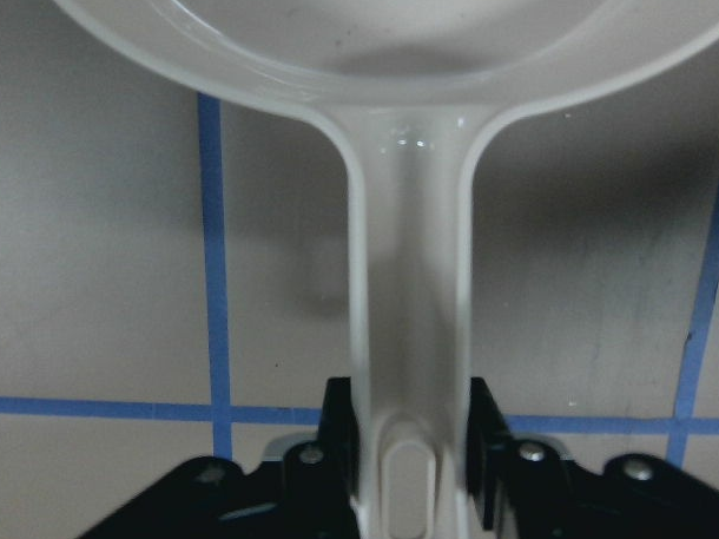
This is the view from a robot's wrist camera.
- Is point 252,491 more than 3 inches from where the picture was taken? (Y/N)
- Y
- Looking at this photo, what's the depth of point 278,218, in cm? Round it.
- 26 centimeters
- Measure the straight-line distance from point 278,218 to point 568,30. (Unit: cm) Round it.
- 14 centimeters
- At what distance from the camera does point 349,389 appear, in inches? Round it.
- 6 inches
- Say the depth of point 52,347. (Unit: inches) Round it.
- 11 inches
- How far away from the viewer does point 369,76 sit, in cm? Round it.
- 19 centimeters
